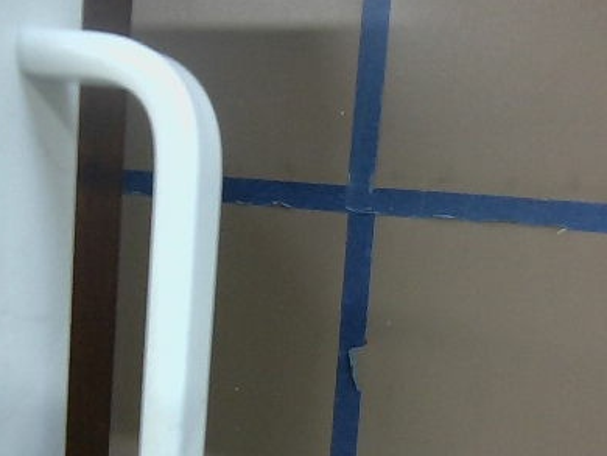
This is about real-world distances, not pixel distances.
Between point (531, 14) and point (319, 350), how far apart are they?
14.1 centimetres

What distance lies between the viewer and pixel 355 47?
0.864 ft

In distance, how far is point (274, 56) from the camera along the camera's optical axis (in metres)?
0.272

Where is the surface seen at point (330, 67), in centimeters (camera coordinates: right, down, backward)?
(1.0, -5.8, -26.6)

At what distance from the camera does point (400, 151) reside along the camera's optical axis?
0.854ft

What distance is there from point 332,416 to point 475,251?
0.269 feet

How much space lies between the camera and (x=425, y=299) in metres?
0.259

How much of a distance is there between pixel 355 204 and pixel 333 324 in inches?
1.80

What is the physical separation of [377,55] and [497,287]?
9.3cm

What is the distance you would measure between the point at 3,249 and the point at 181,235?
3.3cm

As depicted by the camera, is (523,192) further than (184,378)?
Yes

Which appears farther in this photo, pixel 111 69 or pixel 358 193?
pixel 358 193

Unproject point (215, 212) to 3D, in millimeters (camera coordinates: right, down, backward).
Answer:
(-16, -3, -128)

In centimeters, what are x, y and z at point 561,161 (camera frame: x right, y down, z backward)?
(8.8, -2.3, -24.6)

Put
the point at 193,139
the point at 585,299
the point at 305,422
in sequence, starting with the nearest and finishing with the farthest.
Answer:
the point at 193,139
the point at 585,299
the point at 305,422

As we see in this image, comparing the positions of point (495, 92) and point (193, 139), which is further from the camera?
point (495, 92)

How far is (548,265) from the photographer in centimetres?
24.8

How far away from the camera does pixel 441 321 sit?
0.258 metres

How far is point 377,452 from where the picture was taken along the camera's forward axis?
0.265 m

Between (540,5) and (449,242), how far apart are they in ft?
0.282

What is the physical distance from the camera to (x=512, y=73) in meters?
0.249

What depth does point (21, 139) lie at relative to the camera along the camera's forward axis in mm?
129

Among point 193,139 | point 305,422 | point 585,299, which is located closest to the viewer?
point 193,139
